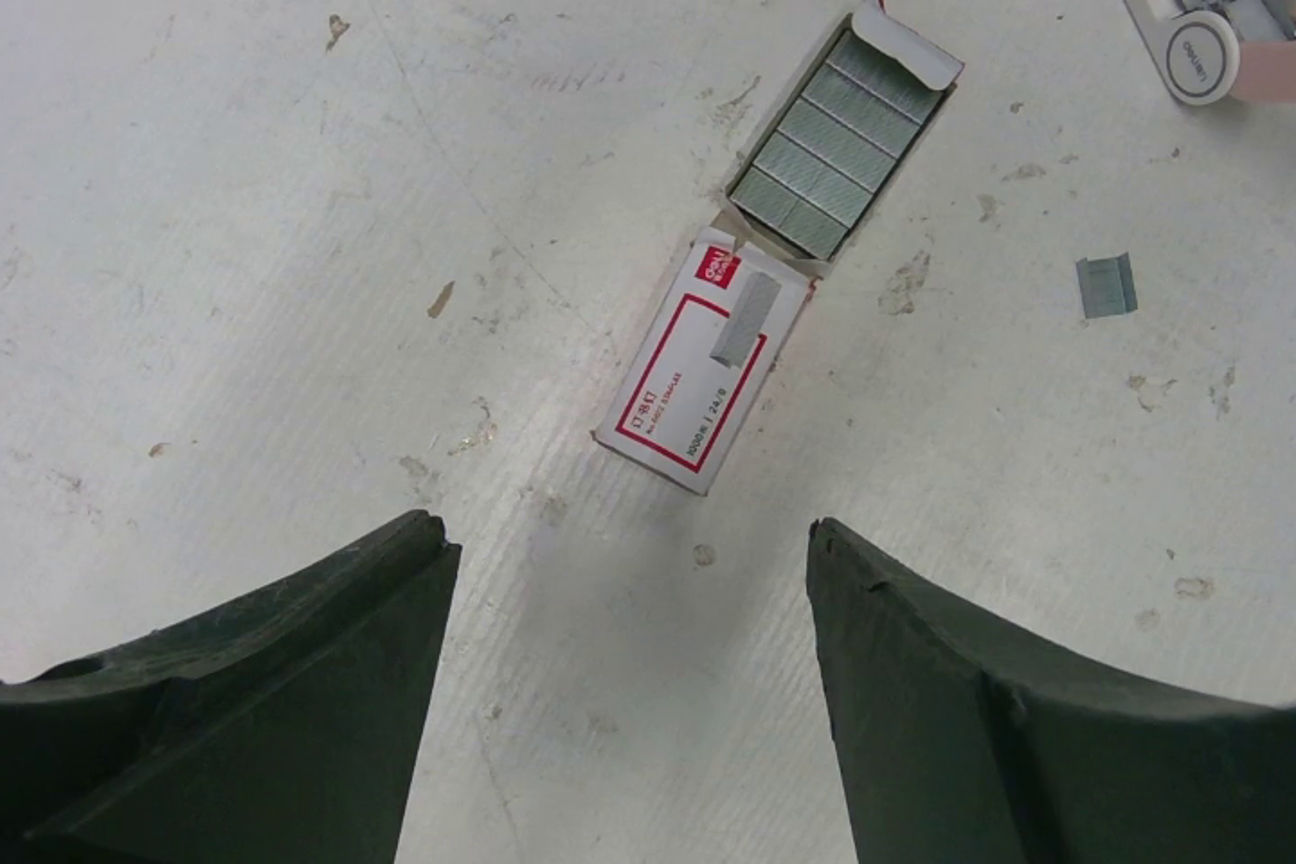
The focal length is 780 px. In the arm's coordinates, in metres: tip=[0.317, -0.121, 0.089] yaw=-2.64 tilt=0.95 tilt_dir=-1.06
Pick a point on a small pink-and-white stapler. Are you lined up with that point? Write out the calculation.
Small pink-and-white stapler: at (1246, 49)
Going straight down, the gripper lands at: (637, 516)
Error right in the image: about 0.169 m
Error up in the image: about 0.131 m
Image right, in the arm's axes = (cos(yaw), sin(yaw)) = (cos(-2.64), sin(-2.64)) = (-0.877, -0.481)
Image up, in the arm's axes = (-sin(yaw), cos(yaw)) = (0.481, -0.877)
Move = error right * image right + error up * image up = 0.169 * (-0.877, -0.481) + 0.131 * (0.481, -0.877) = (-0.085, -0.196) m
Goal = tip + move = (0.317, -0.121) + (-0.085, -0.196) = (0.232, -0.317) m
Length of the move = sqrt((-0.085)^2 + (-0.196)^2) = 0.214 m
Lined up (within 0.02 m)? 0.214 >= 0.02, so no
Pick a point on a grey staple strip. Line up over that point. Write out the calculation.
Grey staple strip: at (758, 296)
Going straight down, the gripper lands at: (637, 516)
Error right in the image: about 0.034 m
Error up in the image: about 0.061 m
Image right, in the arm's axes = (cos(yaw), sin(yaw)) = (cos(-2.64), sin(-2.64)) = (-0.877, -0.481)
Image up, in the arm's axes = (-sin(yaw), cos(yaw)) = (0.481, -0.877)
Move = error right * image right + error up * image up = 0.034 * (-0.877, -0.481) + 0.061 * (0.481, -0.877) = (0.000, -0.070) m
Goal = tip + move = (0.317, -0.121) + (0.000, -0.070) = (0.317, -0.191) m
Length of the move = sqrt(0.000^2 + (-0.070)^2) = 0.070 m
Lined up already (within 0.02 m)? 0.070 >= 0.02, so no
